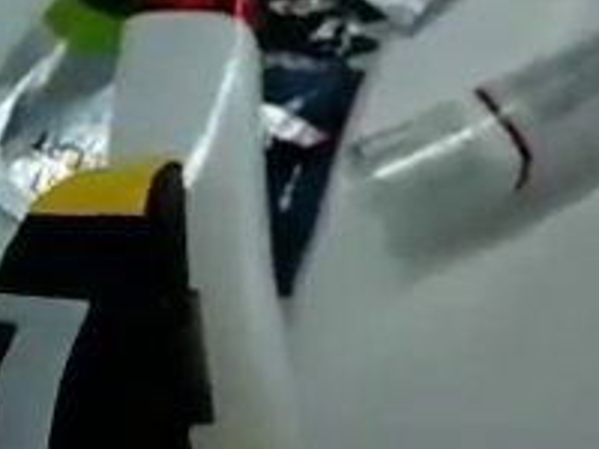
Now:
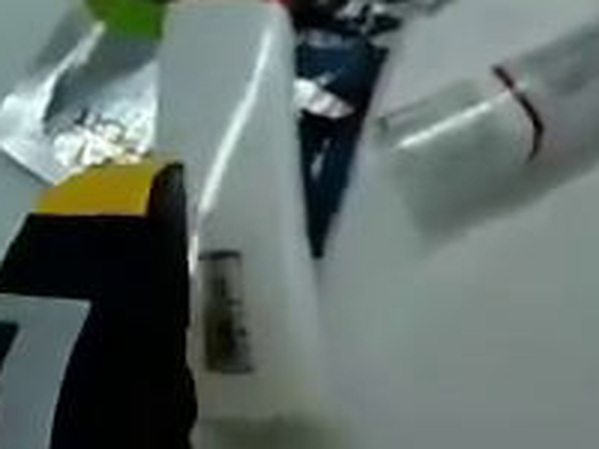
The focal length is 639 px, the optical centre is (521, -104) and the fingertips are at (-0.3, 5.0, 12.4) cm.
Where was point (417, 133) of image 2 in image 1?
[395, 160]
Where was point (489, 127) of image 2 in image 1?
[473, 153]
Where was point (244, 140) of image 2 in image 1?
[206, 169]
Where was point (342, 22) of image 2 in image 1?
[316, 44]
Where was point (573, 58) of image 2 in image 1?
[564, 79]
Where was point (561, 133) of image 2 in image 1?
[549, 160]
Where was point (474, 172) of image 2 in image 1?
[459, 200]
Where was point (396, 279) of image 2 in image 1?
[374, 315]
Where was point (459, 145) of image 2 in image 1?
[441, 172]
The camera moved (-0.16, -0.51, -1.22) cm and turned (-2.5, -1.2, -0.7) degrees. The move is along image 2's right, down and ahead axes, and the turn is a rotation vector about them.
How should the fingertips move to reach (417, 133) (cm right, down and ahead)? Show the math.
Same point in image 1: (395, 160)
Lens distortion: too large to triangulate
Estimated depth ≈ 17.1 cm
Right of the camera ≈ -2.9 cm
Down from the camera ≈ 6.7 cm
Offset = (right, down, depth) - fingertips = (-2.9, 6.7, 17.1) - (-0.3, 5.0, 12.4) = (-2.6, 1.7, 4.7) cm
Between the fingers? no
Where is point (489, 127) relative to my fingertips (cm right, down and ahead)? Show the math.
Same point in image 1: (473, 153)
Lens distortion: too large to triangulate
Estimated depth ≈ 17.5 cm
Right of the camera ≈ -0.9 cm
Down from the camera ≈ 6.6 cm
Offset = (right, down, depth) - fingertips = (-0.9, 6.6, 17.5) - (-0.3, 5.0, 12.4) = (-0.6, 1.6, 5.1) cm
Between the fingers? no
